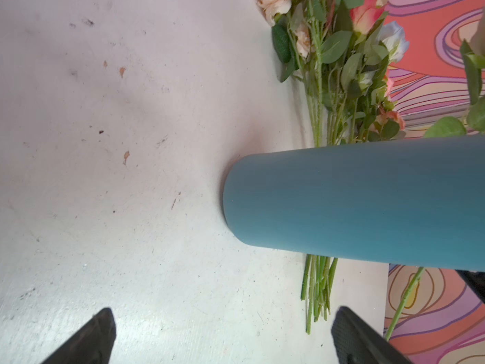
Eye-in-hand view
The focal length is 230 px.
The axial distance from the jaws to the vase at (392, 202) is 2.3 inches.
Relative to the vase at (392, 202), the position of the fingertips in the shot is lower.
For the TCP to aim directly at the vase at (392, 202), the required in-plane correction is 4.0 inches to the right and 0.8 inches up.
